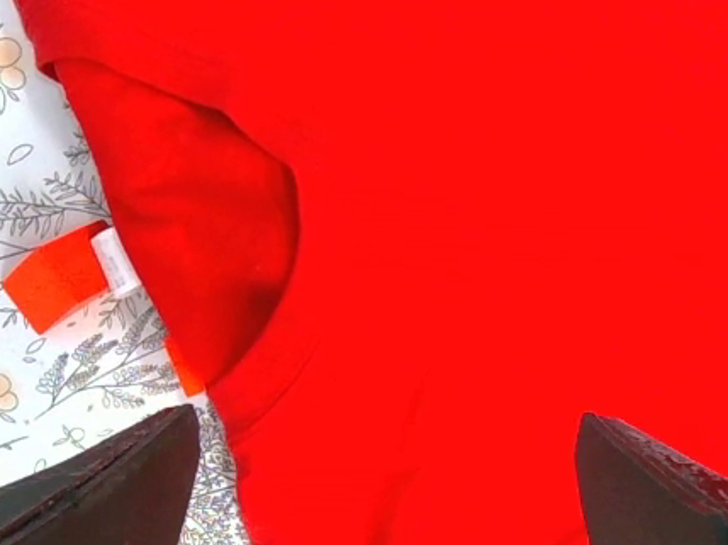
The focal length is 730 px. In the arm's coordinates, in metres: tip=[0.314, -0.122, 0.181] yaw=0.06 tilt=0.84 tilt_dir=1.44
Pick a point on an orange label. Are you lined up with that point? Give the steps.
Orange label: pixel (58, 277)
Going straight down, the gripper lands at: (313, 371)
Offset right in the image: about -0.096 m
Offset up in the image: about 0.037 m
Image right, in the arm's axes = (cos(yaw), sin(yaw)) = (cos(0.06), sin(0.06)) = (0.998, 0.060)
Image up, in the arm's axes = (-sin(yaw), cos(yaw)) = (-0.060, 0.998)
Move = offset right * image right + offset up * image up = -0.096 * (0.998, 0.060) + 0.037 * (-0.060, 0.998) = (-0.098, 0.031) m
Target = tip + move = (0.314, -0.122) + (-0.098, 0.031) = (0.216, -0.091) m
Length of the move = sqrt((-0.098)^2 + 0.031^2) = 0.103 m
Lined up (within 0.02 m)? 0.103 >= 0.02, so no
